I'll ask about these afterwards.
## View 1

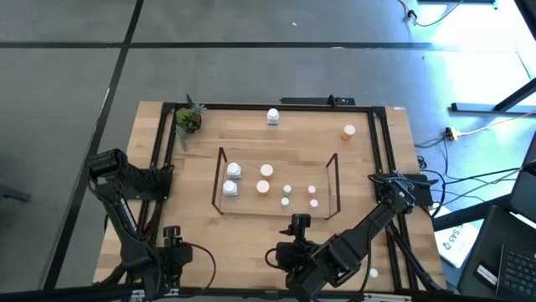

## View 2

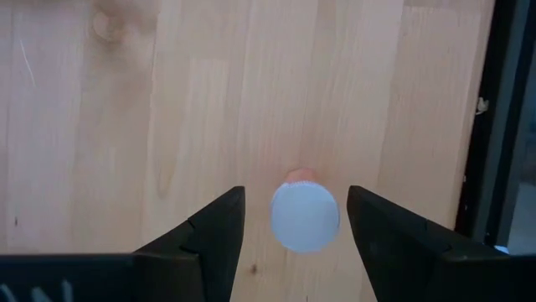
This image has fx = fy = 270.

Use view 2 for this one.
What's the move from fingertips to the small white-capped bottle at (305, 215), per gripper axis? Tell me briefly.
0.003 metres to the right, 0.001 metres down and 0.010 metres back in the hand's frame.
